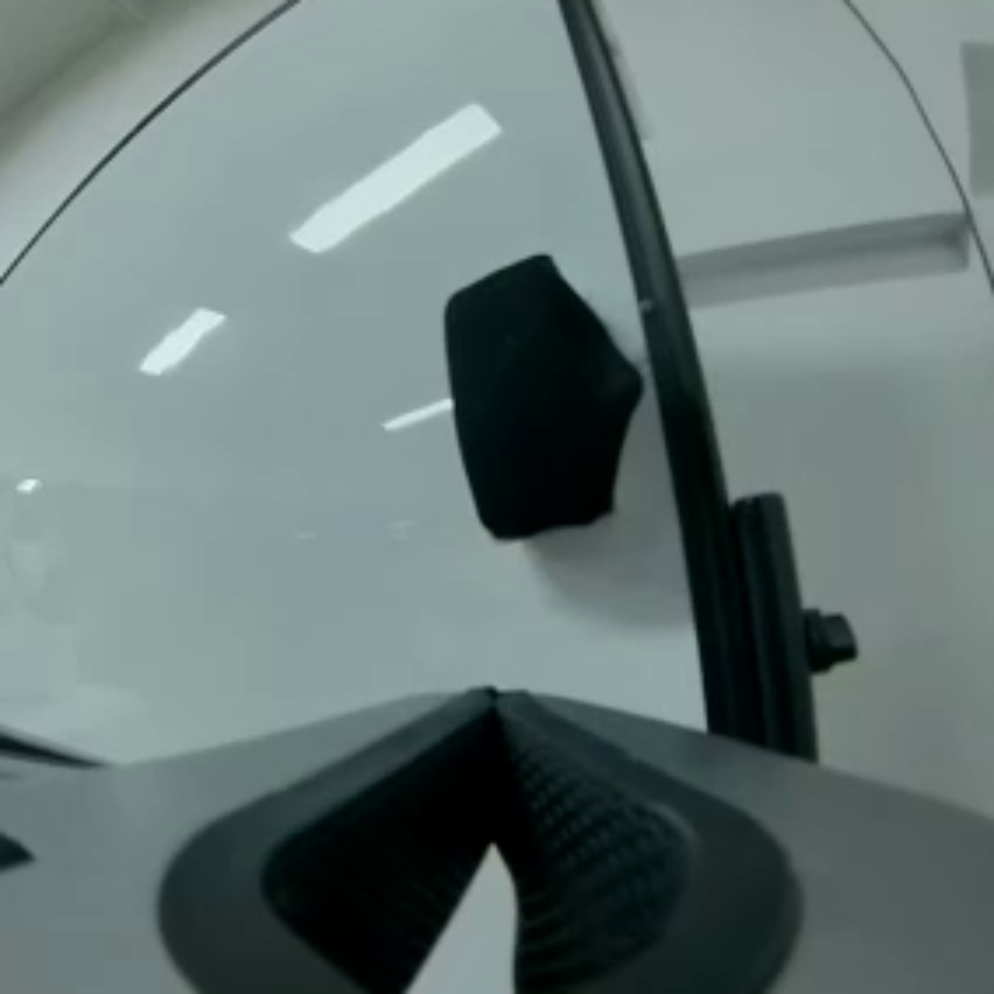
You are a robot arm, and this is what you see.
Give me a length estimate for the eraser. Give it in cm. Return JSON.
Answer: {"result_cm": 10.8}
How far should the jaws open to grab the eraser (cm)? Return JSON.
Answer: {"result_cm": 7.4}
